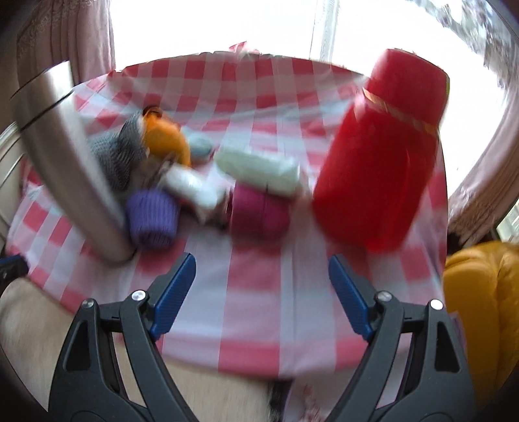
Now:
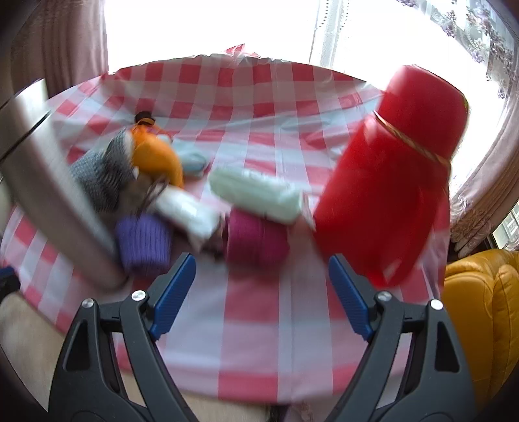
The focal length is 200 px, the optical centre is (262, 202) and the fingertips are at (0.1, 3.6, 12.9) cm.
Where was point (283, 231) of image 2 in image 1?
[284, 205]
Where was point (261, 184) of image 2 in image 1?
[262, 159]
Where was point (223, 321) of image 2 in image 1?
[226, 291]
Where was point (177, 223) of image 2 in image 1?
[184, 196]
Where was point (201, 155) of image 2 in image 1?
[208, 141]
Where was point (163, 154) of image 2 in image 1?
[173, 134]
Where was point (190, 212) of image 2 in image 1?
[197, 186]
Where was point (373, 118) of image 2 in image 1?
[362, 96]
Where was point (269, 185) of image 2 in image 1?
[270, 160]
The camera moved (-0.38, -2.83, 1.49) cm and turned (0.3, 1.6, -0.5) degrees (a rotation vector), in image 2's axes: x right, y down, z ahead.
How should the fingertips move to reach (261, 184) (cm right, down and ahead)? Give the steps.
Match in image 1: (262, 159)
Lens distortion: small
With the camera's turn undone = (262, 159) rotated by (-0.3, -1.6, 0.5) degrees = (257, 160)
Parallax in y = 160 − 184 = -24 px
Pixels from centre = 160 − 202 = -42 px
Depth = (focal length × move down − pixels from centre × move ahead) / parallax = (200 × (-2.83) − (-42) × 1.49) / (-24) = (-566 − (-62.58)) / (-24) = -503.42 / (-24) = 21.0 cm
Right of the camera = (x − centre x) × depth / focal length = (261 − 262) × 21.0 / 200 = -0.1 cm
Down from the camera = (y − centre y) × depth / focal length = (184 − 202) × 21.0 / 200 = -1.9 cm
Offset = (right, down, depth) − fingertips = (-0.1, -1.9, 21.0) − (0.1, 3.6, 12.9) = (-0.2, -5.5, 8.1) cm
Is that point where the fingertips would close? no
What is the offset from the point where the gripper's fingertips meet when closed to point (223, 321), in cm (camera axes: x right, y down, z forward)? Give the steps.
Match in image 1: (226, 291)
Lens distortion: too large to triangulate
Estimated depth ≈ 17.0 cm
Right of the camera ≈ -3.8 cm
Down from the camera ≈ 11.8 cm
Offset = (right, down, depth) − fingertips = (-3.8, 11.8, 17.0) − (0.1, 3.6, 12.9) = (-3.9, 8.2, 4.1) cm
Is that point where the fingertips would close? no
